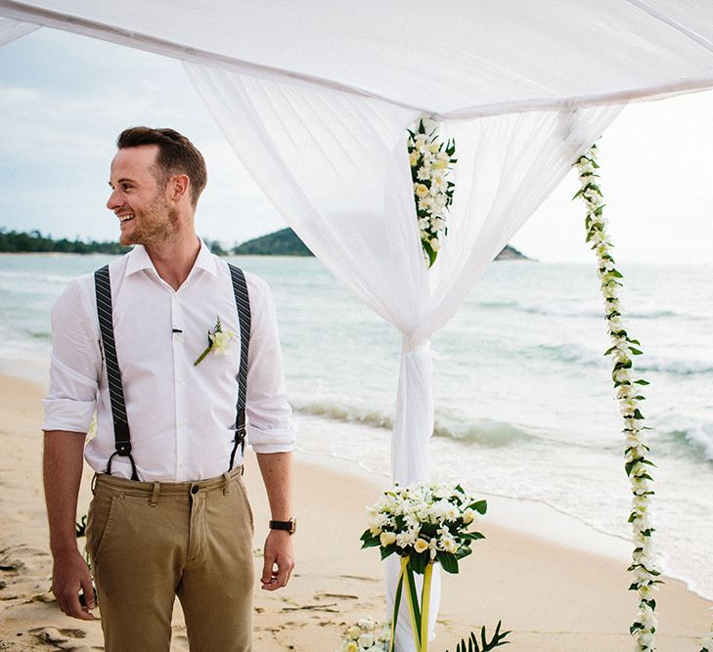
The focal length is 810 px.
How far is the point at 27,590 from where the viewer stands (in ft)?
13.1

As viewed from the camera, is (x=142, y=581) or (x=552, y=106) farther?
(x=552, y=106)

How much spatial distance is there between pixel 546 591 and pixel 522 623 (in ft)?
2.16

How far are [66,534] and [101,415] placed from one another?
0.95 feet

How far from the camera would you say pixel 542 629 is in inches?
176

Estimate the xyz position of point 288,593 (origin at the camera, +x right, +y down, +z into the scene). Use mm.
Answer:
(-380, 1487, 4523)

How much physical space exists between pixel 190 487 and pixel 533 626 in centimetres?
313

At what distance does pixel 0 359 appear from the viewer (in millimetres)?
14734

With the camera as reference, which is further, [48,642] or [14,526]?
[14,526]

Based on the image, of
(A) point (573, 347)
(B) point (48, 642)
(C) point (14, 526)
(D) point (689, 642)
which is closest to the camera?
(B) point (48, 642)

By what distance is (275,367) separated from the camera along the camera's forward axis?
7.20 ft

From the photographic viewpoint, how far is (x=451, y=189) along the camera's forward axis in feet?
10.7

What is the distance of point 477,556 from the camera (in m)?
5.79

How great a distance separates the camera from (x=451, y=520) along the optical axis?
2.52m

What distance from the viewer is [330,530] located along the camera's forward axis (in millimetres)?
6180

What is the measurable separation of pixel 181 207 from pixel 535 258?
24035 millimetres

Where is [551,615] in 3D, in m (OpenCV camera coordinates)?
(1.13, 1.67, 4.71)

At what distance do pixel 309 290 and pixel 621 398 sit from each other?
24519mm

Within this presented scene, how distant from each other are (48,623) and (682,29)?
339cm

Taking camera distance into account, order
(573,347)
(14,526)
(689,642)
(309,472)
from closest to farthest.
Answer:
(689,642) < (14,526) < (309,472) < (573,347)

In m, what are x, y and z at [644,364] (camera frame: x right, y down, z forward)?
(5.30, 0.70, 15.02)

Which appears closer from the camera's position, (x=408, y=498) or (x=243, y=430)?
(x=243, y=430)

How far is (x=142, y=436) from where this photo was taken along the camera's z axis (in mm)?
1945
